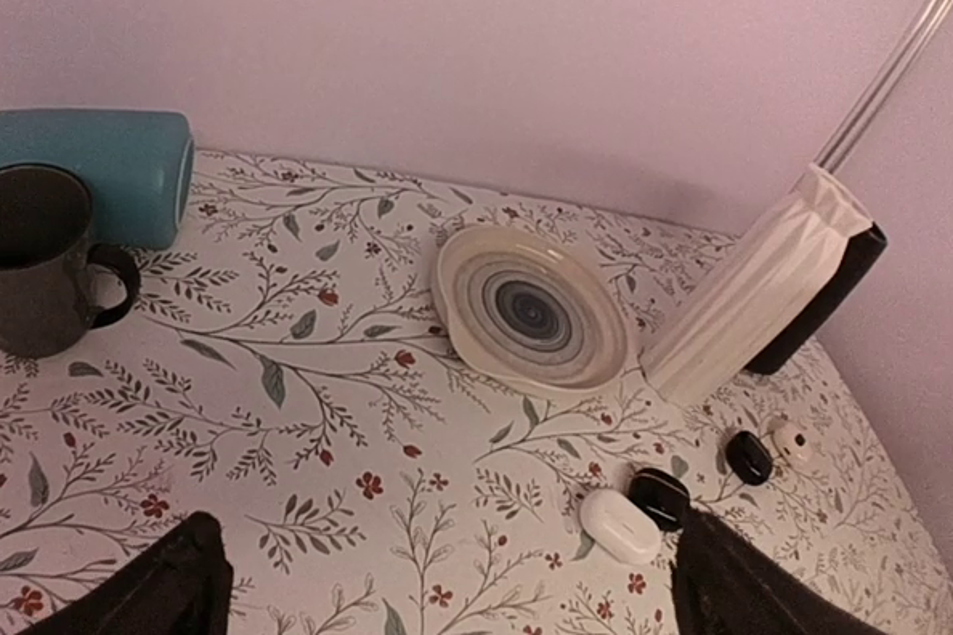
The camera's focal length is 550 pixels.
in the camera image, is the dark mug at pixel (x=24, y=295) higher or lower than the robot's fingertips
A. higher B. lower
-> A
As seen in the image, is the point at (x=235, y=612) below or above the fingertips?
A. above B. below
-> B
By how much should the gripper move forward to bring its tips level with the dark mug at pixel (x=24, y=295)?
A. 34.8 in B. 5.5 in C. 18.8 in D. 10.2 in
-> B
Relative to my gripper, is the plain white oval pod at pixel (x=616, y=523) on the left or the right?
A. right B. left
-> A
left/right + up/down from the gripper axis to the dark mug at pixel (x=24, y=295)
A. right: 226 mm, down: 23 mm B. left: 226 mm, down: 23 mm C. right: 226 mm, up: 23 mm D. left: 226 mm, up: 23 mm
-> B
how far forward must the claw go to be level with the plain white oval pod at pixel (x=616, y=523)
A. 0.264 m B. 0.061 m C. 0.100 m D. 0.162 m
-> D
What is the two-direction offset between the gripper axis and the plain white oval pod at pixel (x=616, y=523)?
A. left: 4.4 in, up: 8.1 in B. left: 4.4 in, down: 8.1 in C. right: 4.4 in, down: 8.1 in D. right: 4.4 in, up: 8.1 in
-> C
